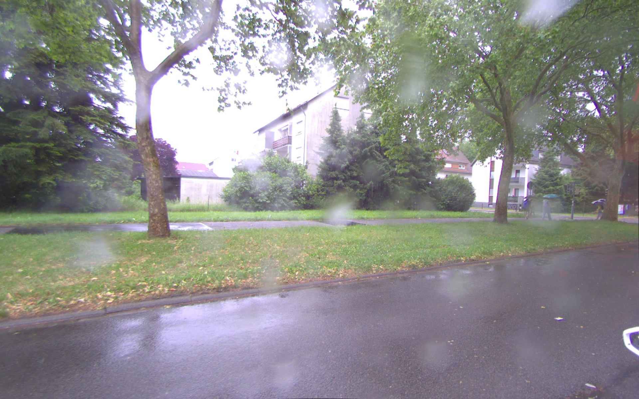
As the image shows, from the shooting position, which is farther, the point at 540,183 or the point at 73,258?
the point at 540,183

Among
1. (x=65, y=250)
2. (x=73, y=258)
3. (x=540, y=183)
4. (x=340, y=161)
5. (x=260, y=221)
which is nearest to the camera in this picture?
(x=73, y=258)

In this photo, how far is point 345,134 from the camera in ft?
102

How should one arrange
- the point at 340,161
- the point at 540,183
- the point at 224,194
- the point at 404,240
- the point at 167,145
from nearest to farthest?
the point at 404,240, the point at 224,194, the point at 340,161, the point at 540,183, the point at 167,145

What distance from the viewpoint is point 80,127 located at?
17647mm

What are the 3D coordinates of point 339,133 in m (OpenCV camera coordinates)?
(1.62, -6.11, 30.31)

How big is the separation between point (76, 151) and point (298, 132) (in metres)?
21.4

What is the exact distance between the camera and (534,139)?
1255 inches

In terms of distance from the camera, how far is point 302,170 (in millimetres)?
28800

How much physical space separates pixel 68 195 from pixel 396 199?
1037 inches

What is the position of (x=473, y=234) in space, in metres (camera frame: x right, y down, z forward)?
(5.28, 1.10, 11.39)

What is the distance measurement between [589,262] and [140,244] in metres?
10.6

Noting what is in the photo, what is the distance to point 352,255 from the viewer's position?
23.4 ft

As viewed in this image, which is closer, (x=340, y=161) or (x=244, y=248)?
(x=244, y=248)

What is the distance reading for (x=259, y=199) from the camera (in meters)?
24.1

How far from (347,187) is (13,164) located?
2231 centimetres

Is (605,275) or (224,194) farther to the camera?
(224,194)

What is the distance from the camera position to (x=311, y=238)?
878 centimetres

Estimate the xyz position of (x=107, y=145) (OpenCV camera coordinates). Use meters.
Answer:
(-12.04, -3.04, 18.39)

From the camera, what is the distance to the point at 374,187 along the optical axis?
103 ft

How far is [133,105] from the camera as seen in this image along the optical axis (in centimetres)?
765

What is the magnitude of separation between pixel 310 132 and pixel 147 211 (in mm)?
27372

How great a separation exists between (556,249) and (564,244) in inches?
46.9
